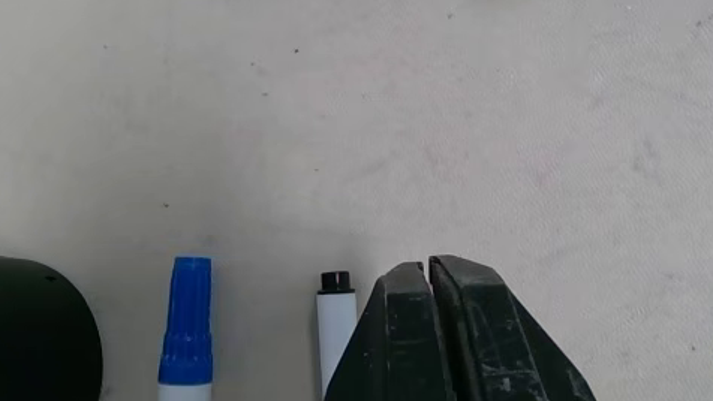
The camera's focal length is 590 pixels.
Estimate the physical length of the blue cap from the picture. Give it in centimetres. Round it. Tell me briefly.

3 cm.

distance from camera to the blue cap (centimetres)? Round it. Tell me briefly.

It's roughly 13 cm from the lens.

